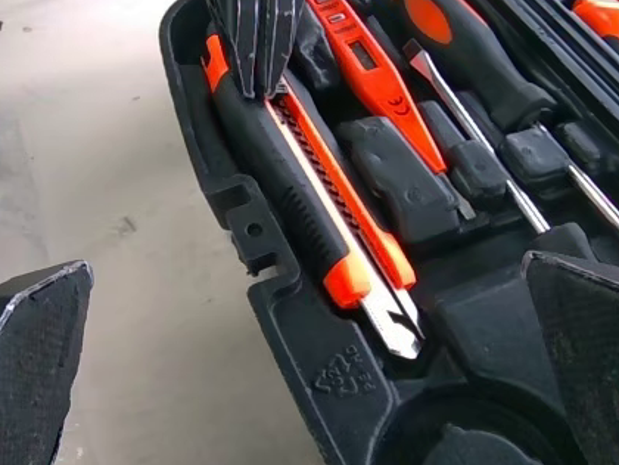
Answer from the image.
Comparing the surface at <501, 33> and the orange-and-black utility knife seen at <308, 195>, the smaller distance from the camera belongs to the orange-and-black utility knife seen at <308, 195>.
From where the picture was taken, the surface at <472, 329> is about 17.0 cm away.
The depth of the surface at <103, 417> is 17.2 cm.
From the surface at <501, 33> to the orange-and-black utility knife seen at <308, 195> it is 11.1 cm.
